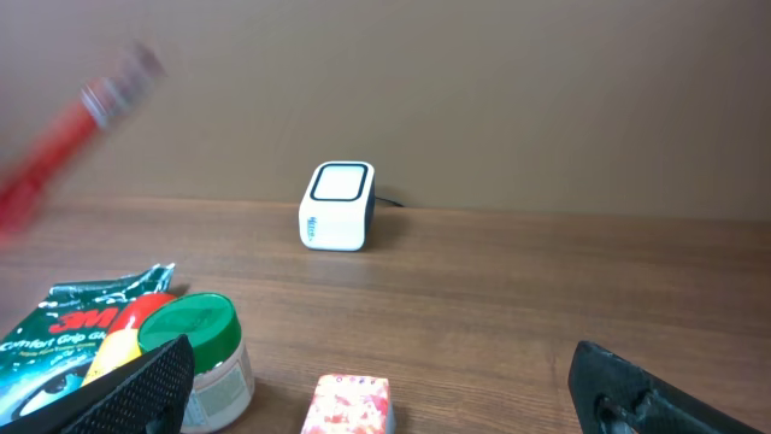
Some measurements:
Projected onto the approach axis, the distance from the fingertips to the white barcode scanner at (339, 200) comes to 40.9 cm.
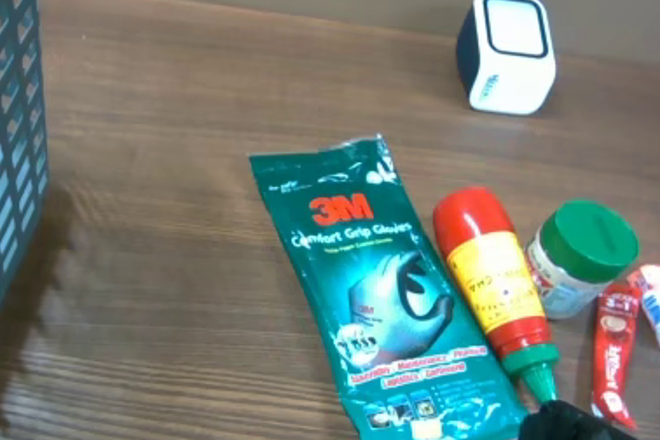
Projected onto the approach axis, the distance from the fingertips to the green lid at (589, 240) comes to 30.9 cm.
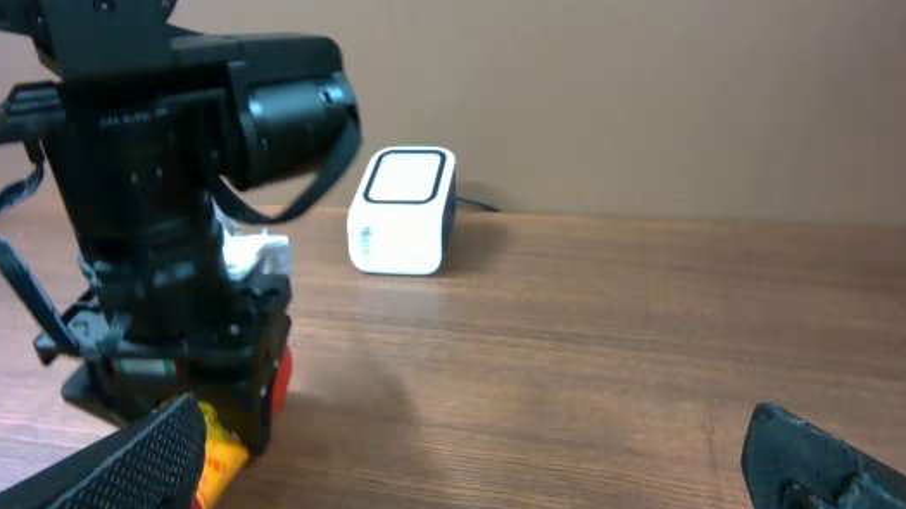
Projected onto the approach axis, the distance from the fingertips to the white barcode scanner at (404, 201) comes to 41.1 cm.
